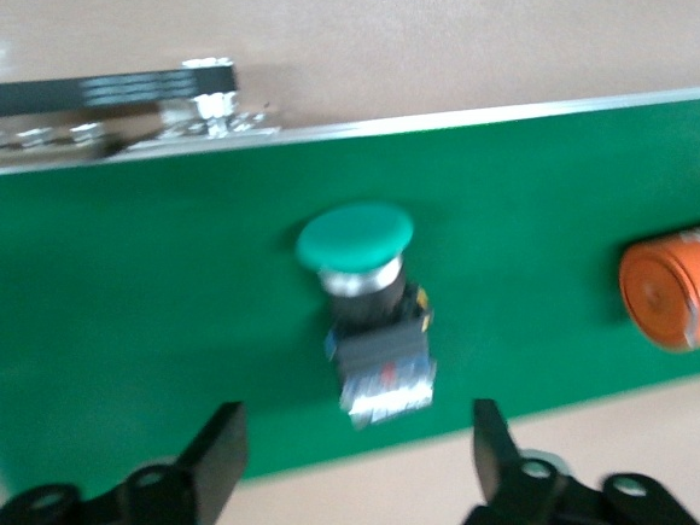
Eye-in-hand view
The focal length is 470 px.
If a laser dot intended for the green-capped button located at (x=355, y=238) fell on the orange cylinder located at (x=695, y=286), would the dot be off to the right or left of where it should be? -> Right.
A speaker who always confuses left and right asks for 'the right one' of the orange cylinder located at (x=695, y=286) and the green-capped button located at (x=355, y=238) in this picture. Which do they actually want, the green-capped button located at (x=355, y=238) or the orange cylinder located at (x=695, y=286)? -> The green-capped button.
